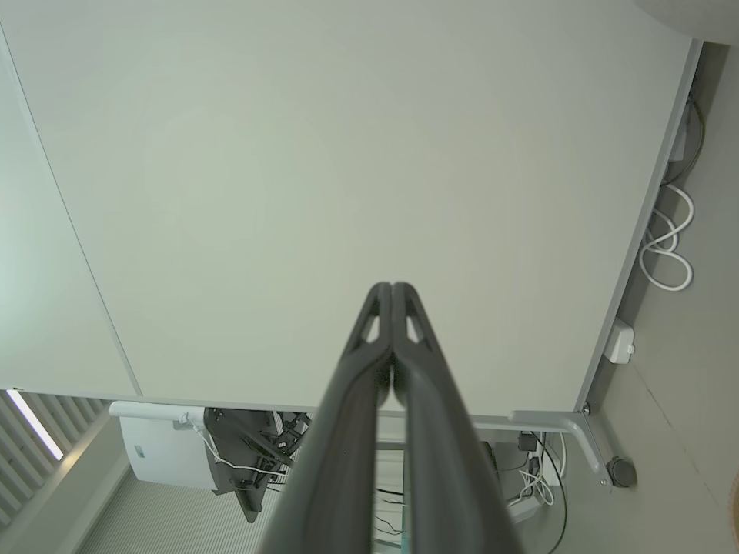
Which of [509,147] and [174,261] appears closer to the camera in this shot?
[509,147]

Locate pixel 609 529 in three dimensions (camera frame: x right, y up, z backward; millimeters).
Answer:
(604, -641, -889)

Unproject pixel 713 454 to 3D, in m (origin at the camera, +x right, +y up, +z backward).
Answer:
(0.579, -0.301, -0.575)

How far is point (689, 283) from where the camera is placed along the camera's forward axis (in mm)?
645

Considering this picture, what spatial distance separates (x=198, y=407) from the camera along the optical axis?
1.114 metres

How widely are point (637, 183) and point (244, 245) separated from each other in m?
0.773

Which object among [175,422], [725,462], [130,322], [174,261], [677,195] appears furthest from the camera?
[175,422]

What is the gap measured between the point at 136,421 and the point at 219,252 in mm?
729

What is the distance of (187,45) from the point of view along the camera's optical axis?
0.623 m

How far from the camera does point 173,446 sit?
122.1 centimetres

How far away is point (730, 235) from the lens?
21.90 inches

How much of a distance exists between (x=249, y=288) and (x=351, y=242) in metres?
0.262

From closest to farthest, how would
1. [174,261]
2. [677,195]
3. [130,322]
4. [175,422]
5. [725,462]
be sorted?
[725,462], [677,195], [174,261], [130,322], [175,422]

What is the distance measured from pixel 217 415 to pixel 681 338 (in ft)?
4.022

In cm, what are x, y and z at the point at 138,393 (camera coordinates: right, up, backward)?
(-63.2, -32.1, -106.5)

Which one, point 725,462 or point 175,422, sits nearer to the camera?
point 725,462

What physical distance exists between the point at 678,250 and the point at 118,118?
107.3 cm

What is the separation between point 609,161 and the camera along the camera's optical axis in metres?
0.641

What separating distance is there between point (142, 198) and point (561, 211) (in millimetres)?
819

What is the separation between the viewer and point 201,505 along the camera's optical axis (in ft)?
7.298

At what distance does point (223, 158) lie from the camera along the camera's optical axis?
712 millimetres

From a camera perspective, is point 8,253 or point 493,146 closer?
point 493,146

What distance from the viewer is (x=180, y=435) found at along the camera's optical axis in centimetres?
119.0
